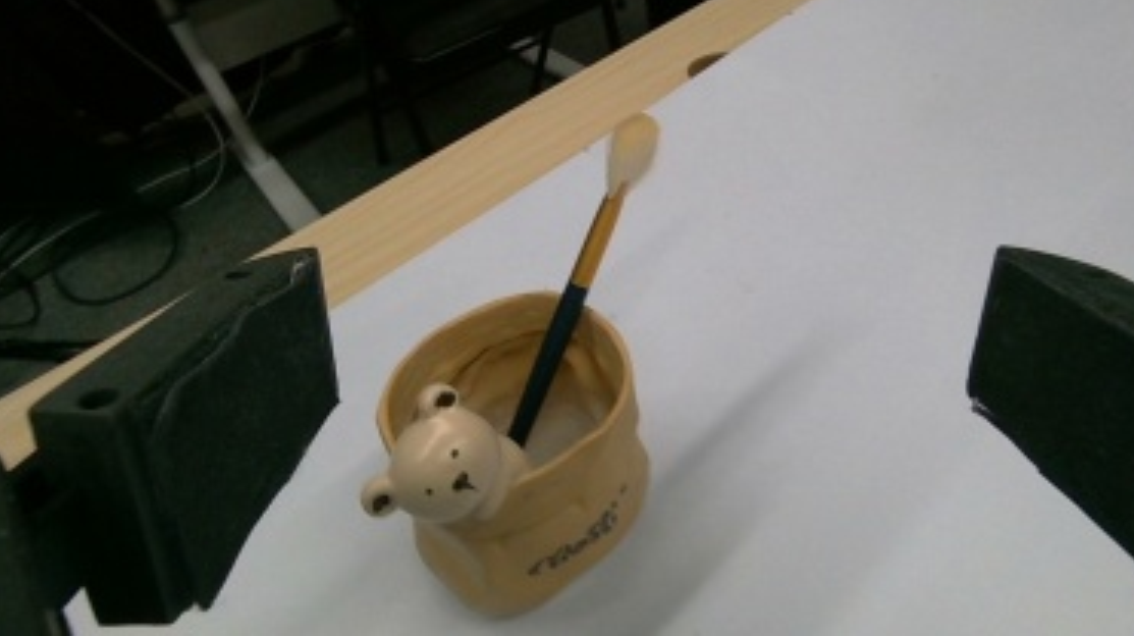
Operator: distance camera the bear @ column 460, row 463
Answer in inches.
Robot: 6.1 in
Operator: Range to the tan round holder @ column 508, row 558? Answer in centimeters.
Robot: 19.0 cm
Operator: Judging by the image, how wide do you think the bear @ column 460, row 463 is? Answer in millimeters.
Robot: 30 mm
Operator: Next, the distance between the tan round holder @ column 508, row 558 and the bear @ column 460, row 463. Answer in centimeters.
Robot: 5.2 cm
